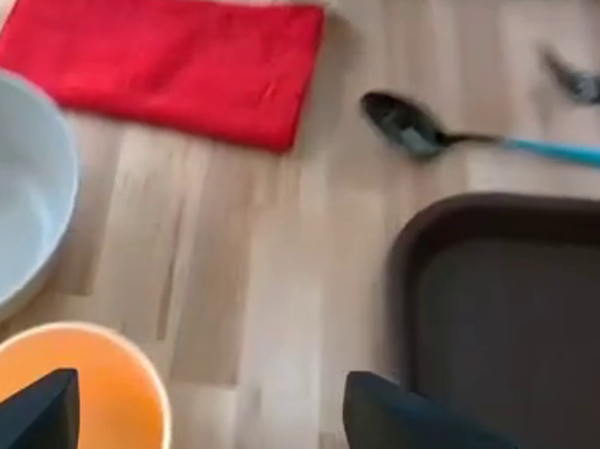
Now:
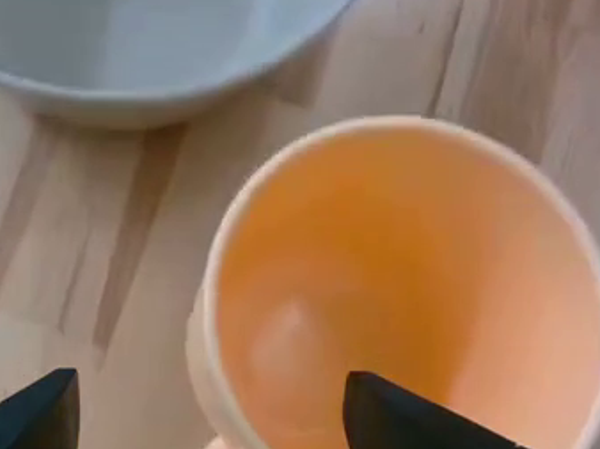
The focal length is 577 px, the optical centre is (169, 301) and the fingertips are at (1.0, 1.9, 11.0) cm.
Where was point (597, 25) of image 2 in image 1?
[272, 202]
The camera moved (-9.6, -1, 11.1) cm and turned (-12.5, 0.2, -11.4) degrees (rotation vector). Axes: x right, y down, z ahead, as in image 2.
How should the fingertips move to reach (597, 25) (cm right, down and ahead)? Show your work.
In image 1: (272, 202)
Lens distortion: small
Without the rotation = (272, 202) rotated by (12.5, -0.2, 11.4) degrees = (308, 90)
Disparity in x = 308 - 597 = -289 px
Pixels from centre = 308 - 169 = 139 px
Depth = (focal length * move right - pixels from centre * move ahead) / disparity = (577 * (-9.6) - 139 * 11.1) / (-289) = (-5539.2 - 1542.9) / (-289) = -7082.1 / (-289) = 24.5 cm
Right of the camera ≈ 18.5 cm
Down from the camera ≈ -11.9 cm
Offset = (right, down, depth) - fingertips = (18.5, -11.9, 24.5) - (1.0, 1.9, 11.0) = (17.5, -13.8, 13.5) cm
Would closing now pinch that exact spot? no
